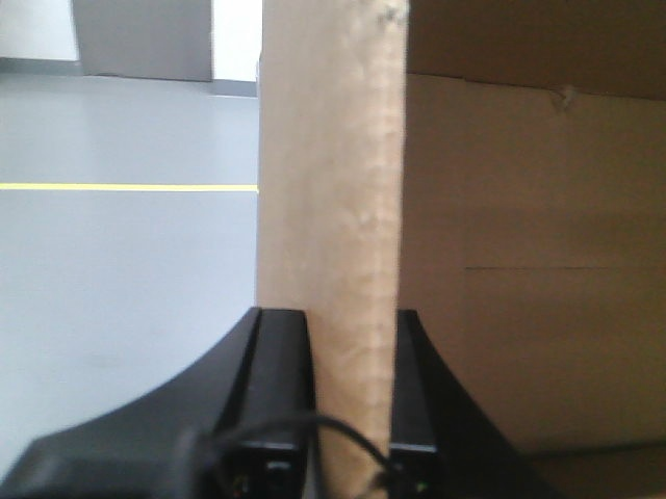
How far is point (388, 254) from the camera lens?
3.17 inches

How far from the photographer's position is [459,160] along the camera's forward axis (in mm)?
349

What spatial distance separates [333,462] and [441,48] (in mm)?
268

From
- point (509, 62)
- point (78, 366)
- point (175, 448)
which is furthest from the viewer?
point (78, 366)

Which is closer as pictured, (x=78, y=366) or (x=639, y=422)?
(x=639, y=422)

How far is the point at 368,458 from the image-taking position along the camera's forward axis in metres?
0.074

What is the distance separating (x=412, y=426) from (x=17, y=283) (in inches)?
75.71

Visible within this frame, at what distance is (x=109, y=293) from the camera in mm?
1701

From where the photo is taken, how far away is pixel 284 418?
0.252 feet

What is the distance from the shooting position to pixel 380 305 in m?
0.080

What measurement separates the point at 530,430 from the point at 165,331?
1380 millimetres

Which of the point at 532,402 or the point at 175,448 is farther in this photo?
the point at 532,402

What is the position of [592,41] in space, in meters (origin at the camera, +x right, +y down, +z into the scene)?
(0.154, -0.103, 0.291)

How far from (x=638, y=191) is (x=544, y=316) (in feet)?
0.398

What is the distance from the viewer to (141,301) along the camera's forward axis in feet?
5.174

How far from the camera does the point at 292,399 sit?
3.28 inches

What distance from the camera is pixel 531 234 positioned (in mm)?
363

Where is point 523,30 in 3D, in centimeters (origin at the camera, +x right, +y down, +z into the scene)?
(11.0, -10.3, 27.6)

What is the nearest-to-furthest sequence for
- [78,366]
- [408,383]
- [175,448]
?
[175,448] < [408,383] < [78,366]

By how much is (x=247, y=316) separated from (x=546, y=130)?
0.319m

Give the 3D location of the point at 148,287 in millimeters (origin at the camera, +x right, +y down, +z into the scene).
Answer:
(-559, 206, 1705)

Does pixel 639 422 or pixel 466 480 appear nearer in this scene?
pixel 466 480
